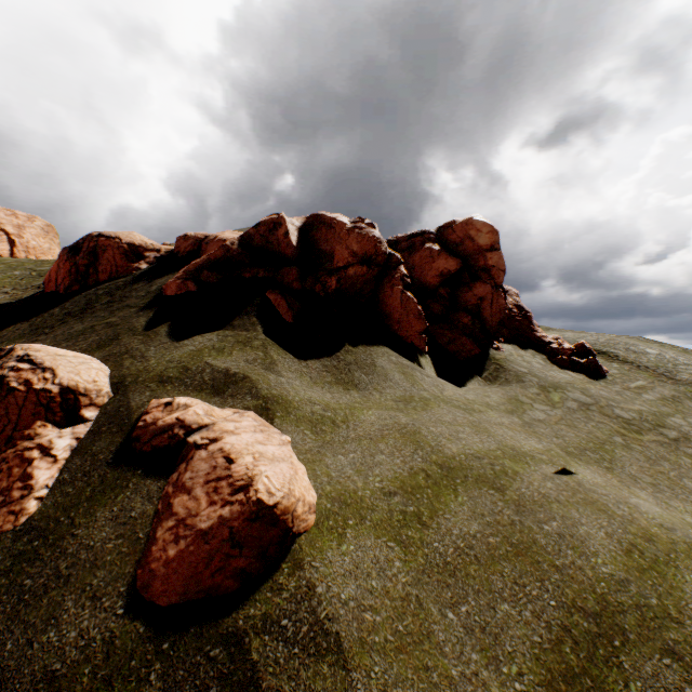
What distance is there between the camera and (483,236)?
21766 mm

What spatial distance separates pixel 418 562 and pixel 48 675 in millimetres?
5291

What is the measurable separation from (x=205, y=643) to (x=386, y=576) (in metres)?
2.70

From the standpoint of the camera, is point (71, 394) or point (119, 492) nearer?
point (119, 492)

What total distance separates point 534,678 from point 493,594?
1.07m

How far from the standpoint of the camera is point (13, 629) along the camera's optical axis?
4875 mm

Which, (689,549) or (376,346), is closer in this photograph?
(689,549)

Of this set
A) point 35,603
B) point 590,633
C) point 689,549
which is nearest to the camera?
point 35,603

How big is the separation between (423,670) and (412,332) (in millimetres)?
12251

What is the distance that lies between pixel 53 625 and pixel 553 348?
24.5m

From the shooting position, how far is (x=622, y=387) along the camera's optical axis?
18938 mm

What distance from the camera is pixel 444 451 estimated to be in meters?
8.68

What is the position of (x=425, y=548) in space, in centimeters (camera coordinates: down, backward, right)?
(365, -623, 143)

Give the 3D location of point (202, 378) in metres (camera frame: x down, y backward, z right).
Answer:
(0.90, -9.49, -3.93)

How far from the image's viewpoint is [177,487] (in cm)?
632

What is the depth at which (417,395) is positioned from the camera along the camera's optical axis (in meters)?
12.1

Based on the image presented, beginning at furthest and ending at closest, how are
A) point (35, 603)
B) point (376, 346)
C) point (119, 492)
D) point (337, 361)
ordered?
point (376, 346), point (337, 361), point (119, 492), point (35, 603)

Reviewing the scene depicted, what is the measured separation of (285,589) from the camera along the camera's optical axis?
4926mm

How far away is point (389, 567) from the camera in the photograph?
18.8 feet

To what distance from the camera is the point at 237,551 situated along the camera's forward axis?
5.20m

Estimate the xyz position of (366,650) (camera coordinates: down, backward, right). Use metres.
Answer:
(4.07, -4.62, 0.27)

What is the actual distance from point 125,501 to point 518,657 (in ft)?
22.9

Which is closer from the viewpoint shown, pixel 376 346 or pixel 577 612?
pixel 577 612
